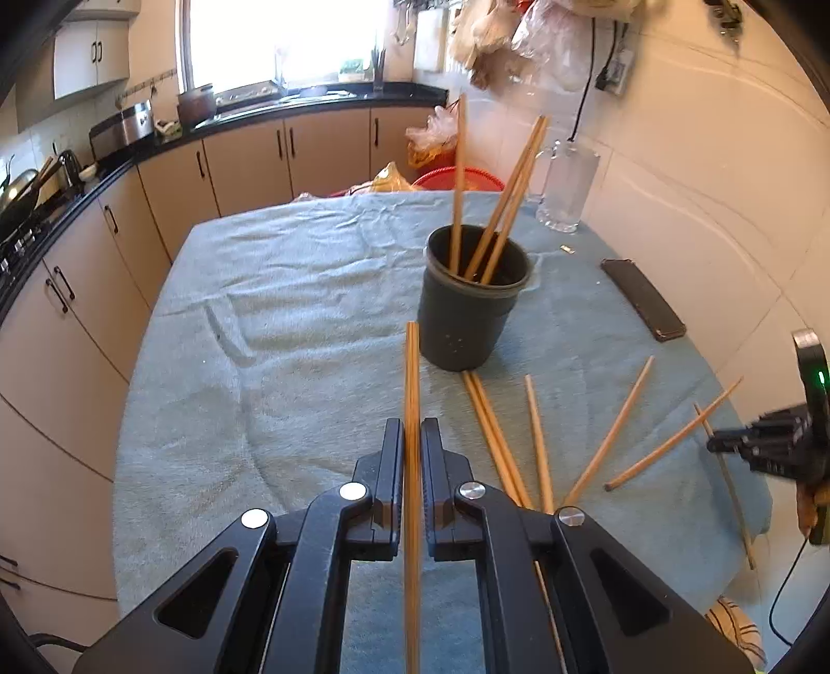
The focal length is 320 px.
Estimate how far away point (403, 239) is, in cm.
40.6
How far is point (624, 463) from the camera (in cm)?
22.1
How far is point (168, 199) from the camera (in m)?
1.022
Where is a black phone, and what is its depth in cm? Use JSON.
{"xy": [655, 312], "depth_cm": 34.9}
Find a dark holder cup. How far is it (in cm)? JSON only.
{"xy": [462, 317], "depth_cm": 22.4}
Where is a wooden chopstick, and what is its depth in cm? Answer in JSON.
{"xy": [667, 445], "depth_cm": 23.0}
